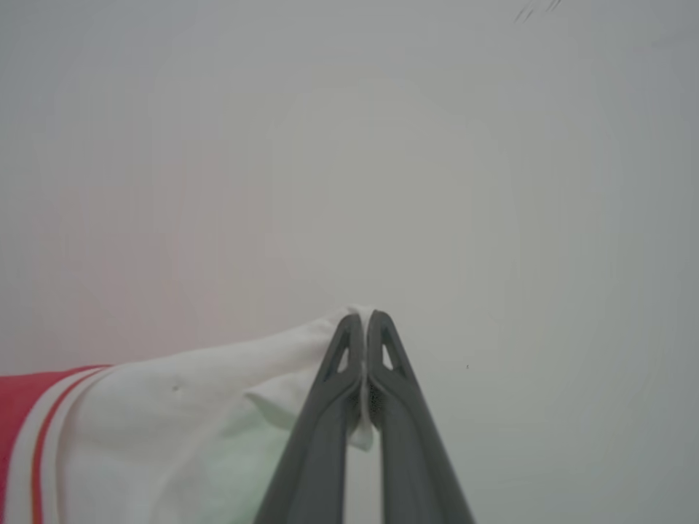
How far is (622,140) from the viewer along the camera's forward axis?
0.925 feet

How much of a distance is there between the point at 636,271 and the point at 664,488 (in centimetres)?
17.0

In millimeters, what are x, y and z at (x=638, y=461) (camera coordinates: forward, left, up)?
(262, -222, -153)

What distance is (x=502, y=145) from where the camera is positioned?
285mm

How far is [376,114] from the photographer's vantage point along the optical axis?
29.0 centimetres

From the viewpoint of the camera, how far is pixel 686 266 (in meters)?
0.274

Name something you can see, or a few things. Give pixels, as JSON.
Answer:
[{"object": "garment", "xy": [132, 421]}]

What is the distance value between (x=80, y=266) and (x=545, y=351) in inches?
14.68

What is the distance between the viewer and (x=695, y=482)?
259 millimetres

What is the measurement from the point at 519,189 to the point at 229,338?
0.841ft

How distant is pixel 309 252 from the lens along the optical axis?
283mm

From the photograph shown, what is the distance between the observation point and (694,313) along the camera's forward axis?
0.889 feet

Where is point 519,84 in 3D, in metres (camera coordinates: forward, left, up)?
(0.288, -0.140, 0.147)

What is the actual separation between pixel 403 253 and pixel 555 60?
20.8 cm

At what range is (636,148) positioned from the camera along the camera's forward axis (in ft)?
0.922
